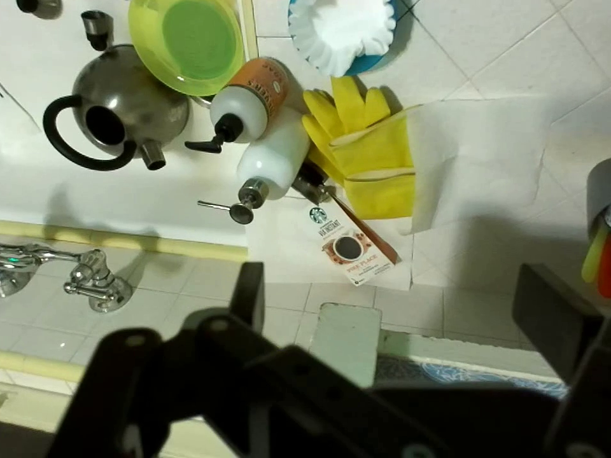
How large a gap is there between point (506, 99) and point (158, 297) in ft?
1.99

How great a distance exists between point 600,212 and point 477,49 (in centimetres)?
23.1

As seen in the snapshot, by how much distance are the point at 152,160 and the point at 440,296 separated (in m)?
0.54

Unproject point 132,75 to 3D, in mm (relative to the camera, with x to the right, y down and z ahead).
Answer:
(-289, -257, 780)

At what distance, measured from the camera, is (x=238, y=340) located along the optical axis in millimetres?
109

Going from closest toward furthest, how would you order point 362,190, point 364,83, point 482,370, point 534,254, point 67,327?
point 482,370 < point 364,83 < point 362,190 < point 534,254 < point 67,327

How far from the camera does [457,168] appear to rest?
2.053 feet

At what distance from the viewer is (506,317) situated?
720 mm

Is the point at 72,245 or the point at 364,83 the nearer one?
the point at 364,83

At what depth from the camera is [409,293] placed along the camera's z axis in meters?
0.77

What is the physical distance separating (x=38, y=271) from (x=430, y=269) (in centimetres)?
70.9

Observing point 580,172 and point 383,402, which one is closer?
point 383,402

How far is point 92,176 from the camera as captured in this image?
964 mm

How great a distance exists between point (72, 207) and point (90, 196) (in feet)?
0.14

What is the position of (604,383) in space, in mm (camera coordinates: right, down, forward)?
(56, 29, 88)

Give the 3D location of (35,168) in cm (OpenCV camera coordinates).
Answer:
(-59.1, -13.2, 101.7)

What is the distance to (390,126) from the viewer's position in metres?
0.58

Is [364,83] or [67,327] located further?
[67,327]

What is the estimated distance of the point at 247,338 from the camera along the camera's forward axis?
0.361ft

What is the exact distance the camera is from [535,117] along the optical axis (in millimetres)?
566

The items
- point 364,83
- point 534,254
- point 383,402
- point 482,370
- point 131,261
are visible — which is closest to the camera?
point 383,402

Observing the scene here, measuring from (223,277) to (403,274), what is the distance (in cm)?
31.0

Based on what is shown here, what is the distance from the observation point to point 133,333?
0.349 ft
